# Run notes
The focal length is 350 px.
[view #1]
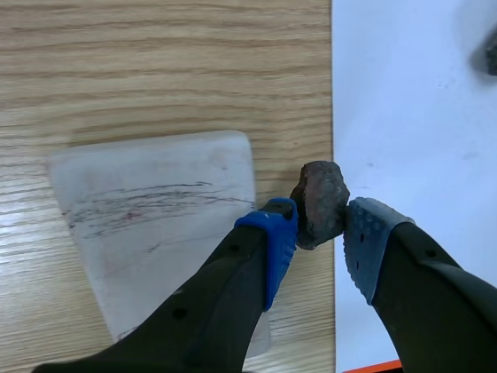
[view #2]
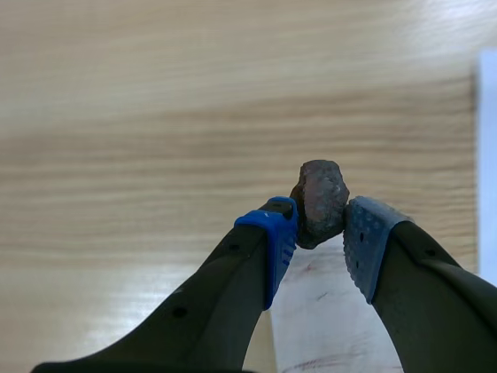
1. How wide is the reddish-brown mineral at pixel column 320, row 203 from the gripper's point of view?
about 21 millimetres
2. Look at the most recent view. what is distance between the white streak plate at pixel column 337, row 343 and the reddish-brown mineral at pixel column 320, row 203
about 71 millimetres
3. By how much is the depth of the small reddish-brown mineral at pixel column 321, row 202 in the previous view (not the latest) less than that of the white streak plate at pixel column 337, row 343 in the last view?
25 millimetres
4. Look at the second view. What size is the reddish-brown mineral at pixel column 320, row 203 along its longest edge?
about 34 millimetres
